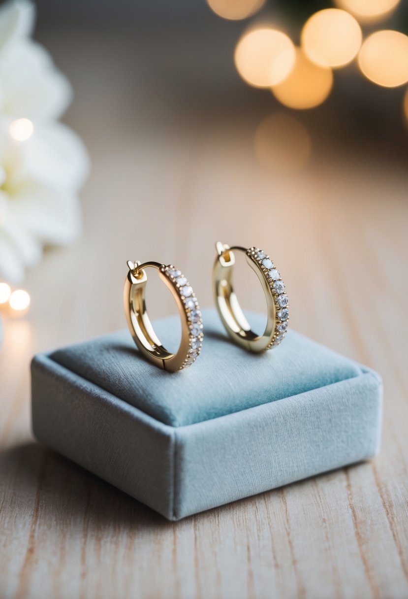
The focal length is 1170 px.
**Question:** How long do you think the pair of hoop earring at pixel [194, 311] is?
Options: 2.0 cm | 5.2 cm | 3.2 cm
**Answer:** 3.2 cm

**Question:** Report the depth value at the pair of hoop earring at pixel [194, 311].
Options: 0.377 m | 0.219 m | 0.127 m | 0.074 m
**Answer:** 0.219 m

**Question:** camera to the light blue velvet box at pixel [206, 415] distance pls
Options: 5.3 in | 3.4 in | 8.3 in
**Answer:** 8.3 in

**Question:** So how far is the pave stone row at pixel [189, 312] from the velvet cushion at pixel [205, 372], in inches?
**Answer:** 0.5 in.

